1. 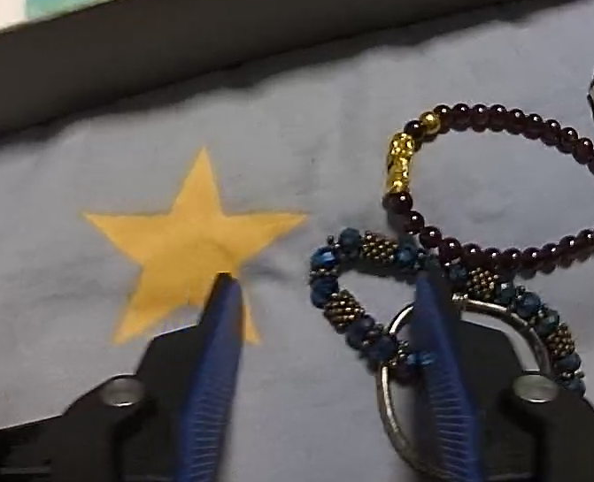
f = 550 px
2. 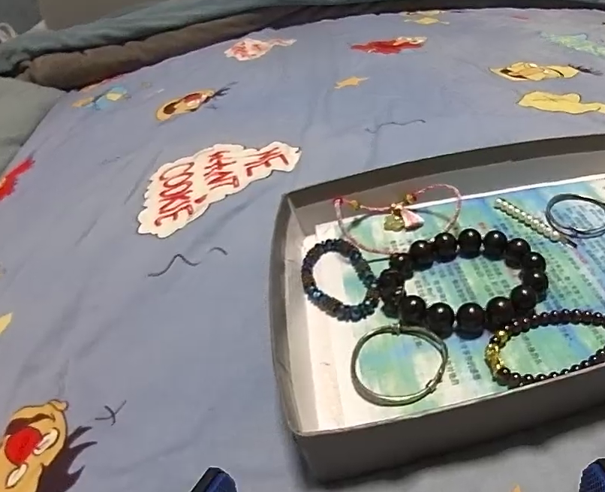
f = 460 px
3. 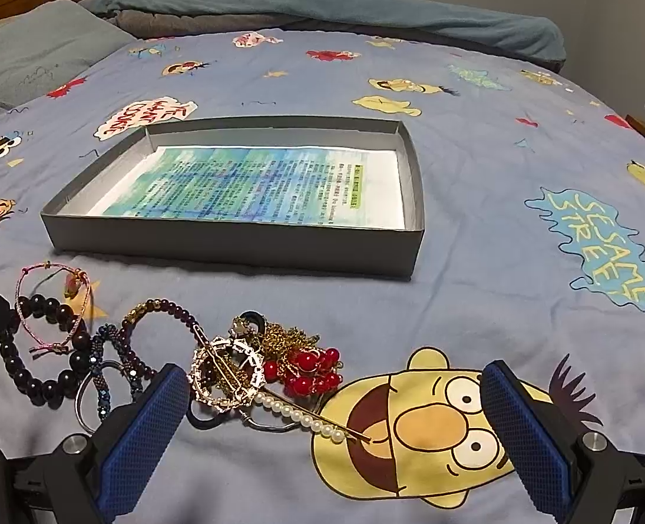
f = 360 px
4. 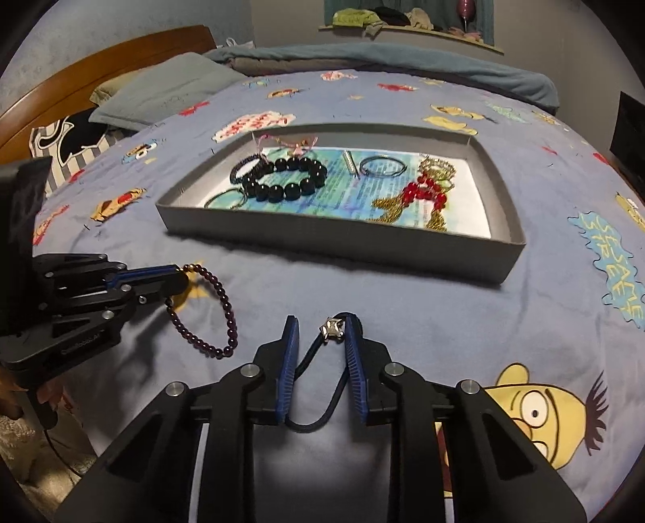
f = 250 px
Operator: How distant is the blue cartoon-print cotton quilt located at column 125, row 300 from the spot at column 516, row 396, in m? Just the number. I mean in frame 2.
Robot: 0.254
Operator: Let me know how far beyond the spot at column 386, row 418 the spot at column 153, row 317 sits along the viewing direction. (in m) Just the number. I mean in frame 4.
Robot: 0.094
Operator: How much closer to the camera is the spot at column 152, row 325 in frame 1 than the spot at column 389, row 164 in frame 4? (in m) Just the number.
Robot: 0.121
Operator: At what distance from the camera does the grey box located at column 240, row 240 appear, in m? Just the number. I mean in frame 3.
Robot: 0.217
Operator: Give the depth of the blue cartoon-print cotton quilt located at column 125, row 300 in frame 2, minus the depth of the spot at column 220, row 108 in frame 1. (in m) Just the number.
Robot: 0.158
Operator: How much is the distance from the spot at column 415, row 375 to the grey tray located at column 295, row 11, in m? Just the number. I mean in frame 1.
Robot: 0.099
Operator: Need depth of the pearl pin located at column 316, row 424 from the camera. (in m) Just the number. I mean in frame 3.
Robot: 0.162
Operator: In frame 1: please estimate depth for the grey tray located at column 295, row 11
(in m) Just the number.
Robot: 0.137
